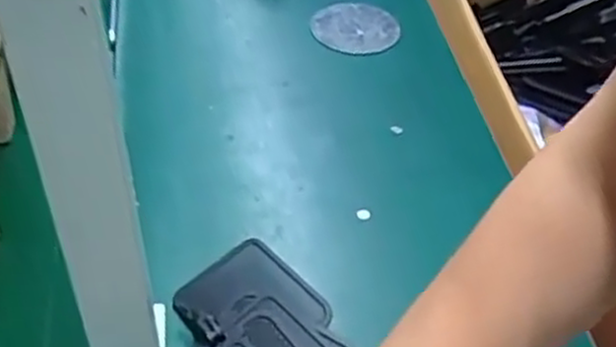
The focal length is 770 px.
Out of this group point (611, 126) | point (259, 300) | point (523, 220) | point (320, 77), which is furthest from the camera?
point (320, 77)

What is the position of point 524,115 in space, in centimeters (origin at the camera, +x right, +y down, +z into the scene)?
(24.9, -6.6, 86.5)

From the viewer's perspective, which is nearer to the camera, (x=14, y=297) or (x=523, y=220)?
(x=523, y=220)

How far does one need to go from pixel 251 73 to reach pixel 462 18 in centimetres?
31.0

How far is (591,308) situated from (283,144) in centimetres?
38.1

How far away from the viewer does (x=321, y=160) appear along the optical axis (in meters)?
0.68

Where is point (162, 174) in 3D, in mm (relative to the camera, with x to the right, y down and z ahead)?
(-120, 1, 654)

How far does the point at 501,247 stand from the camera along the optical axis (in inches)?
14.11

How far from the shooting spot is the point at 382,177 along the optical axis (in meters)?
0.68

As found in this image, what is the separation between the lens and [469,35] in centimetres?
94.5

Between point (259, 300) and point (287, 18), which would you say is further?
point (287, 18)

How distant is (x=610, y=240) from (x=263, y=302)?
28.0 centimetres

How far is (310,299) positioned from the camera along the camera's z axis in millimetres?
558

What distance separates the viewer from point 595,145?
330mm

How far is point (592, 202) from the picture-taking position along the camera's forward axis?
0.33 m

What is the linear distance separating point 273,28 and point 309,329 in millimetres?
391

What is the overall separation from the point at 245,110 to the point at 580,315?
43.7cm

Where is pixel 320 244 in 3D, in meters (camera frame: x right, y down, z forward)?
(0.011, 0.056, 0.609)

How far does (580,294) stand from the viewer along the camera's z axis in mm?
347

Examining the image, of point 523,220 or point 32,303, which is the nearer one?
point 523,220

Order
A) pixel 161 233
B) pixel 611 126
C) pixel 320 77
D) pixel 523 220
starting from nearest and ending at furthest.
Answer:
pixel 611 126
pixel 523 220
pixel 161 233
pixel 320 77

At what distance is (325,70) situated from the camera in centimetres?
78.1

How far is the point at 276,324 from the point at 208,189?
162mm
